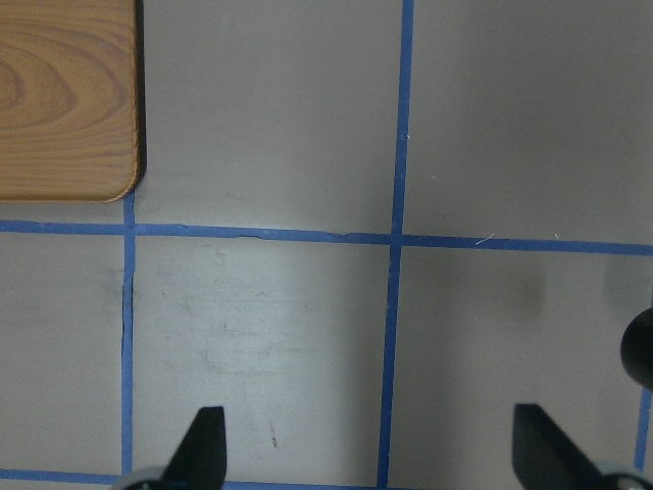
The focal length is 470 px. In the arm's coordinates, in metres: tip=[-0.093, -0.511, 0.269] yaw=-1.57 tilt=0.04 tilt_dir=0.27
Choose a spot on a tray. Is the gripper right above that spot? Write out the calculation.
Tray: at (62, 93)
Spot straight below the gripper: (346, 289)
Offset right in the picture ≈ -0.249 m
Offset up in the picture ≈ 0.178 m
Picture right, in the arm's axes = (cos(yaw), sin(yaw)) = (cos(-1.57), sin(-1.57)) = (0.001, -1.000)
Picture up, in the arm's axes = (-sin(yaw), cos(yaw)) = (1.000, 0.001)
Move = offset right × picture right + offset up × picture up = -0.249 × (0.001, -1.000) + 0.178 × (1.000, 0.001) = (0.178, 0.249) m
Target = tip + move = (-0.093, -0.511) + (0.178, 0.249) = (0.085, -0.262) m
Distance to move = √(0.178² + 0.249²) = 0.306 m
Lined up (within 0.02 m)? 0.306 ≥ 0.02, so no
